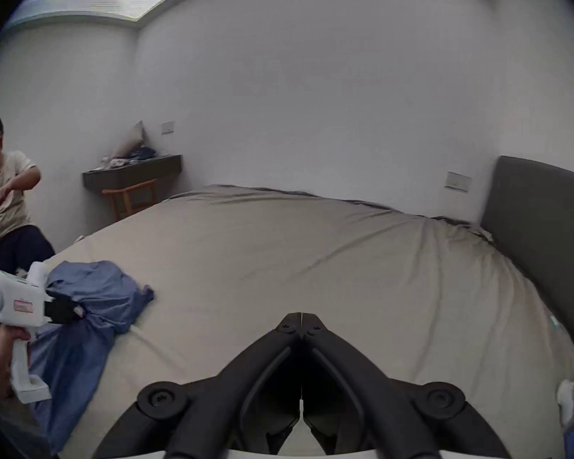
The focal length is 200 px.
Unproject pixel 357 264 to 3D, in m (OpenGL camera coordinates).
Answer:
(0.216, -0.107, -0.587)

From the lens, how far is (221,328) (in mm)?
363

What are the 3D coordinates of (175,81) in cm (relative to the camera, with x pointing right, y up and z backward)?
(-96.8, 124.5, -125.2)

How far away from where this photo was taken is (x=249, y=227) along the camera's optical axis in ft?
2.65

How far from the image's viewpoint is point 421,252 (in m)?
0.65

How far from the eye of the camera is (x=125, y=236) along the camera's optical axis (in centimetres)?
69.2

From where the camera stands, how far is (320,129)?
1099 mm

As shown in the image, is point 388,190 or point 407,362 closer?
point 407,362

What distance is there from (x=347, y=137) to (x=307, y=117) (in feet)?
0.89

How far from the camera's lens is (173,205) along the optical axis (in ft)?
3.44

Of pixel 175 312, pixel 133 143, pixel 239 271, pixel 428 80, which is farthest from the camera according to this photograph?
pixel 133 143

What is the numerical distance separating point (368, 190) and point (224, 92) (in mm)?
1191

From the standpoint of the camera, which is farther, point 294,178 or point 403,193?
point 294,178

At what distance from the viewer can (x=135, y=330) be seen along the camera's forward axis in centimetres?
31.7

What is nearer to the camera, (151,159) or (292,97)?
(292,97)

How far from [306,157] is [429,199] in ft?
2.65

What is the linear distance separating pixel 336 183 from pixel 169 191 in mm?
1487

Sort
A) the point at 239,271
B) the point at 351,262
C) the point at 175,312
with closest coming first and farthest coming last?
the point at 175,312 → the point at 239,271 → the point at 351,262

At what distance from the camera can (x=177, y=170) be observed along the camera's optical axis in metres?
1.49

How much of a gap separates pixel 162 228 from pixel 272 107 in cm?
95.0

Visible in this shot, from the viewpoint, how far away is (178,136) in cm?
144.1

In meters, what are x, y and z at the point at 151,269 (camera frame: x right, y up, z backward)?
(-0.407, -0.116, -0.515)

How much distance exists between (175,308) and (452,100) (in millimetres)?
1545
